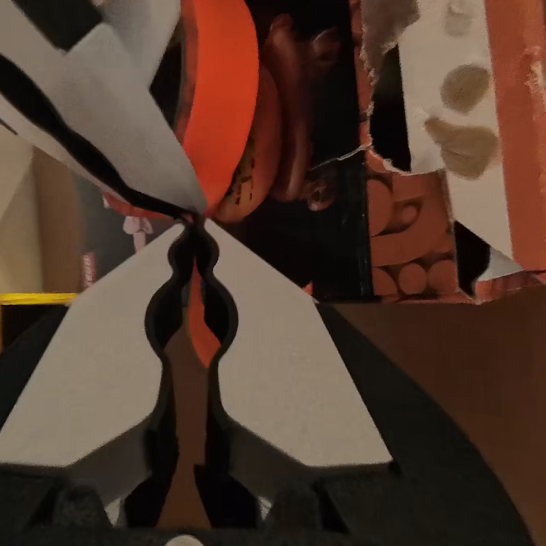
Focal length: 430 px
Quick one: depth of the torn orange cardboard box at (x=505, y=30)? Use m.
0.104
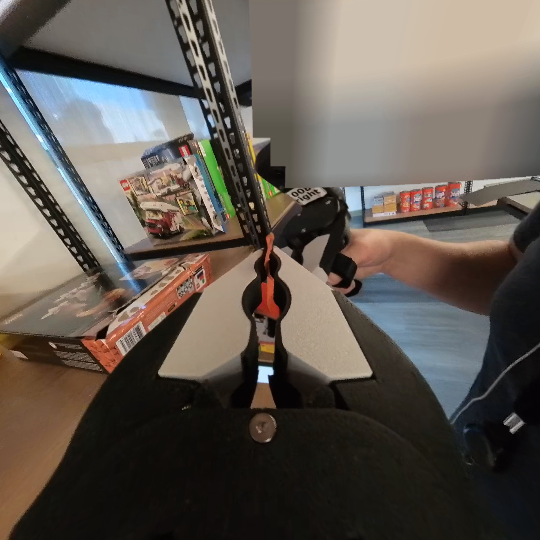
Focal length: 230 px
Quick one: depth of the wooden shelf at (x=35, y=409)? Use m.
0.249
